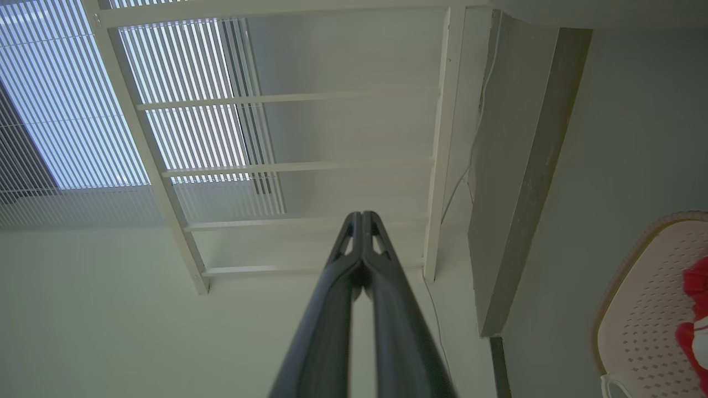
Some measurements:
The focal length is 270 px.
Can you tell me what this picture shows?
A dark gripper points into a room with a pale ladder-like frame, a window with blinds, and a perforated basket holding something red and white, all seen turned on its side.
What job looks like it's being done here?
It isn't clear, but it may involve handling the red and white items in the basket.
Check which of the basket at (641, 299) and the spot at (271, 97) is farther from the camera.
the spot at (271, 97)
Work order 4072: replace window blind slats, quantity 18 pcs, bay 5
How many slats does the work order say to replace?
The work order calls for 18 pcs.
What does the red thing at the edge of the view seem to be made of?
Fabric, by the look of it.
